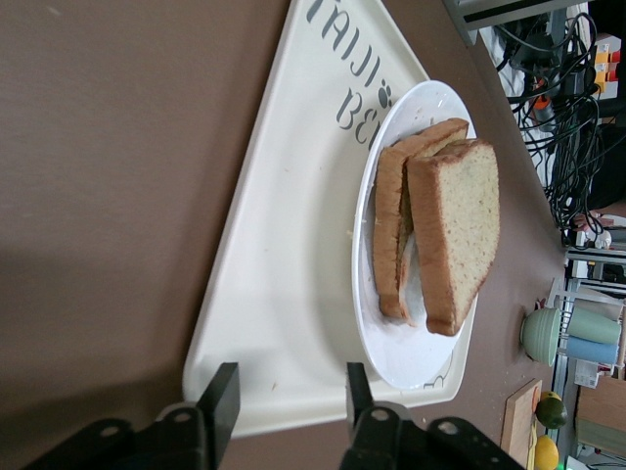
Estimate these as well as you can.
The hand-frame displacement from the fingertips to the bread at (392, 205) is 5.8 cm right, 7.7 cm up and 8.0 cm forward.
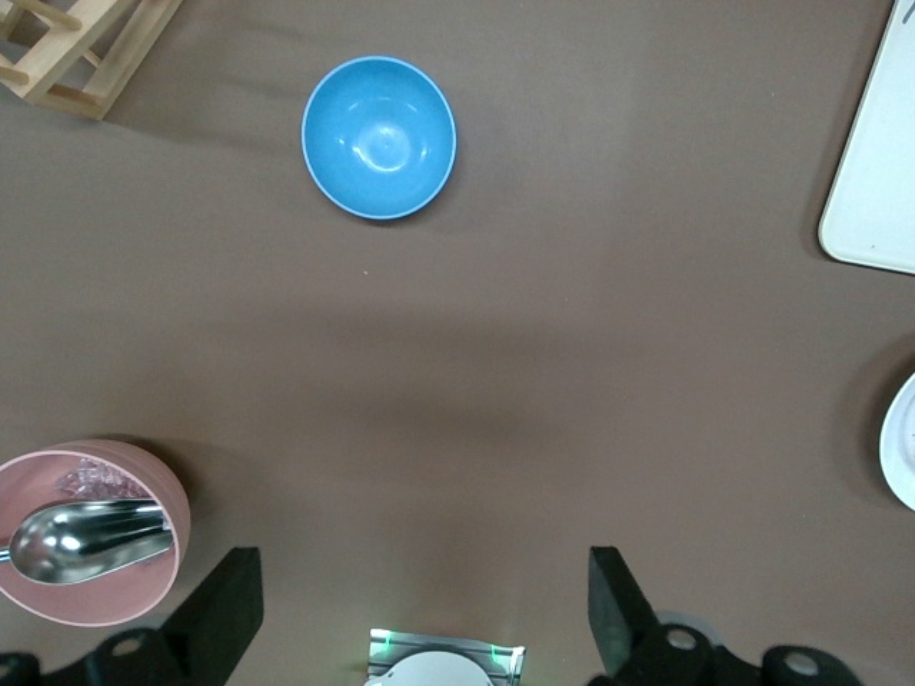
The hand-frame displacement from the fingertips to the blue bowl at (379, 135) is 6.7 cm left, 23.0 cm up and 37.0 cm forward.
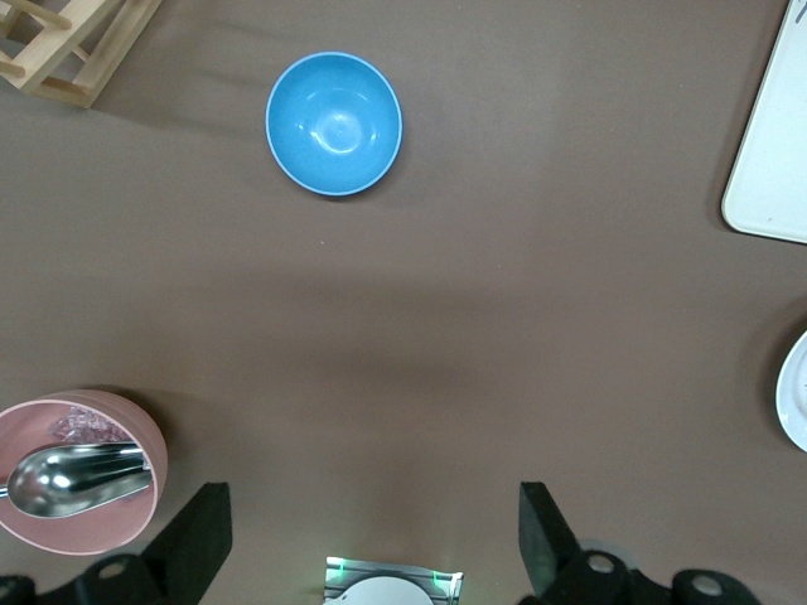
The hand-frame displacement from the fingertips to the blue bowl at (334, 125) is 6.7 cm left, 22.3 cm up and 37.1 cm forward.
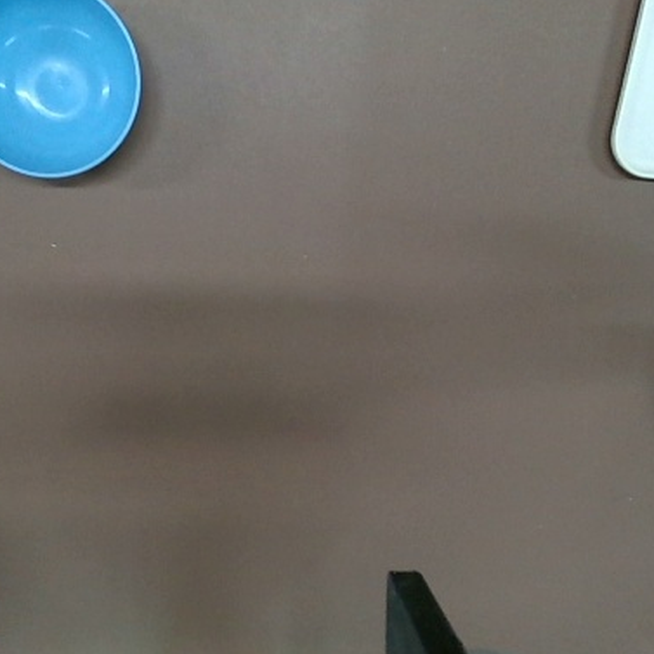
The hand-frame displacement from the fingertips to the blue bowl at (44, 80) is 13.1 cm left, 22.0 cm up and 35.7 cm forward.
